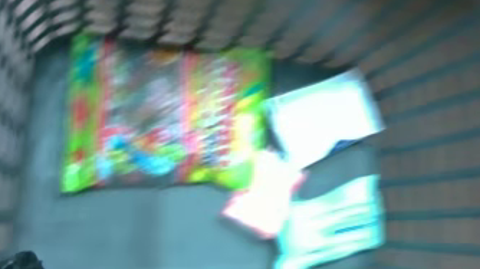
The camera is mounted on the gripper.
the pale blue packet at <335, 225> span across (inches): 2.5
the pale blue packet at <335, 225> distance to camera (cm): 46.1
